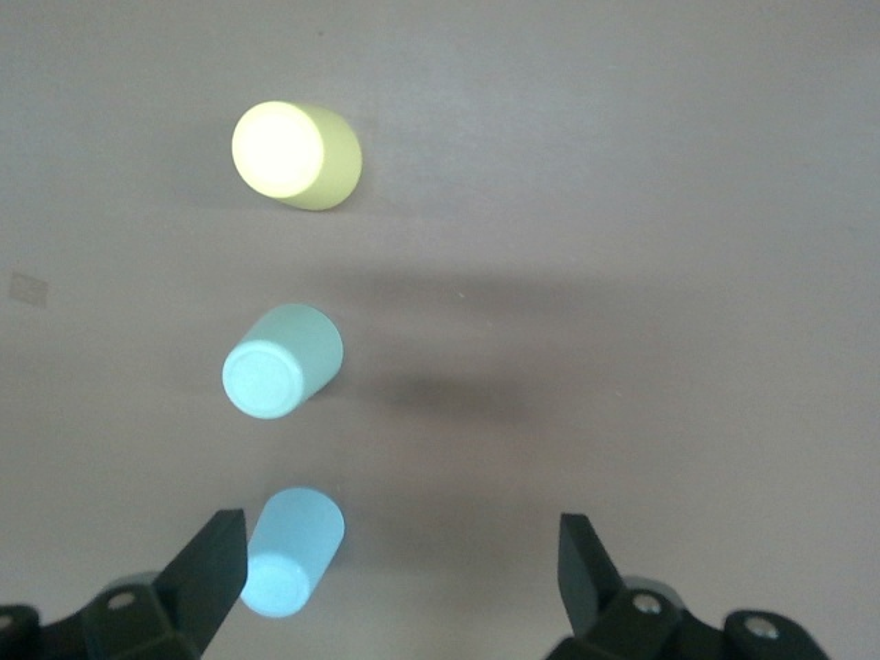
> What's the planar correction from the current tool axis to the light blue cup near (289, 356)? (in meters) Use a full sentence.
It's 0.089 m to the left and 0.022 m up in the gripper's frame.
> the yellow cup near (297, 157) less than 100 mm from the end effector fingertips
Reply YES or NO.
NO
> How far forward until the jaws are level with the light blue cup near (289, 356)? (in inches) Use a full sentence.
The forward offset of the light blue cup near (289, 356) from the gripper's fingertips along the gripper's pointing direction is 7.5 in.
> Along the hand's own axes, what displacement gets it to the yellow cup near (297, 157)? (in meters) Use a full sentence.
It's 0.075 m to the left, 0.146 m up and 0.173 m forward.
